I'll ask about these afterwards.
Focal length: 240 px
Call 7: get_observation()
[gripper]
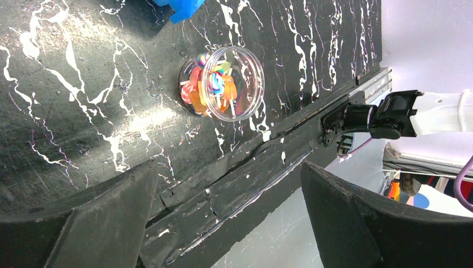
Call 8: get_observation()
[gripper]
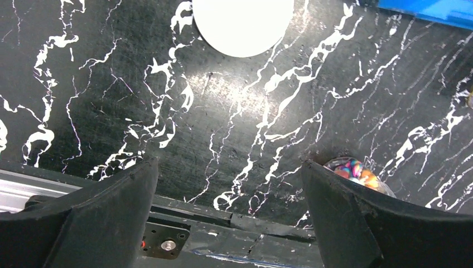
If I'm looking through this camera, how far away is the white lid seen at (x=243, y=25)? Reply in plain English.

21.3 cm, roughly.

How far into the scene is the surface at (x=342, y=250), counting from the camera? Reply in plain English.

Somewhere near 9.6 cm.

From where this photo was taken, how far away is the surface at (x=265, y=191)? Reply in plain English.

Depth: 32.6 cm.

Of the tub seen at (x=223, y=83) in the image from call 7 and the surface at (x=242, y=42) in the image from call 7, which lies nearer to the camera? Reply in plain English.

Going with the tub seen at (x=223, y=83) in the image from call 7.

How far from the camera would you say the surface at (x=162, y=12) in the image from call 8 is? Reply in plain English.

About 20.2 cm from the camera.

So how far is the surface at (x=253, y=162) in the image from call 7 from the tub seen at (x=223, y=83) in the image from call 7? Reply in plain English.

Straight line: 16.5 cm.

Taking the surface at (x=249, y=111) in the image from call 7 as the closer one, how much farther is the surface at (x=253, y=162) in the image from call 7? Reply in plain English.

10.8 cm behind.

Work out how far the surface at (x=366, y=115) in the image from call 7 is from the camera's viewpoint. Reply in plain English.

The depth is 49.9 cm.

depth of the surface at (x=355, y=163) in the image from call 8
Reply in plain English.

It's about 30.8 cm away.

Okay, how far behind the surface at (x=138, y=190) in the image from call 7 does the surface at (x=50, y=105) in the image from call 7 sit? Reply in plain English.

Depth difference is 9.2 cm.

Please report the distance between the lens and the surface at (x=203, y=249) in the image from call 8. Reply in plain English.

The depth is 37.2 cm.

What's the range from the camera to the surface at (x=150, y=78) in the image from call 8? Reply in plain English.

Maybe 22.8 cm.

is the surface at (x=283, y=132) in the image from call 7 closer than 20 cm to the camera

no

